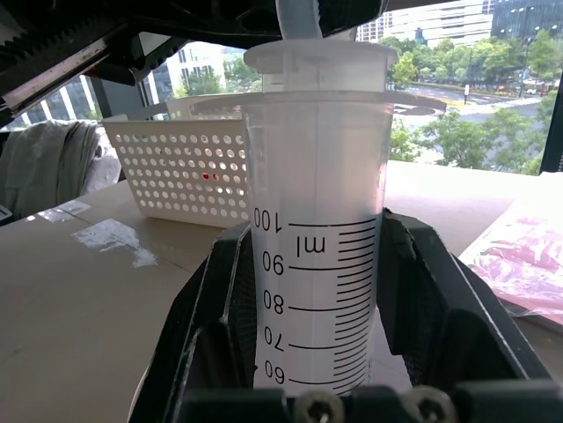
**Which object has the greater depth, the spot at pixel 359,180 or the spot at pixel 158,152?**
Depth comparison of the spot at pixel 359,180 and the spot at pixel 158,152: the farther is the spot at pixel 158,152.

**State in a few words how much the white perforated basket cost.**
Can't tell from the photo

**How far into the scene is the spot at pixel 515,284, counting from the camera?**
The distance between the camera and the spot at pixel 515,284 comes out to 24.8 cm.

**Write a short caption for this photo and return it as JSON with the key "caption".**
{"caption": "A black gripper holds a clear graduated plastic syringe above a table by a window"}

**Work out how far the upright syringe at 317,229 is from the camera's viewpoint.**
The estimated depth of the upright syringe at 317,229 from the camera is 7.8 cm.

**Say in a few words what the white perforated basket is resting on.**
The tabletop

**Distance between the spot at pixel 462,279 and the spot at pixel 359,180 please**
The Euclidean distance from the spot at pixel 462,279 to the spot at pixel 359,180 measures 2.9 cm.

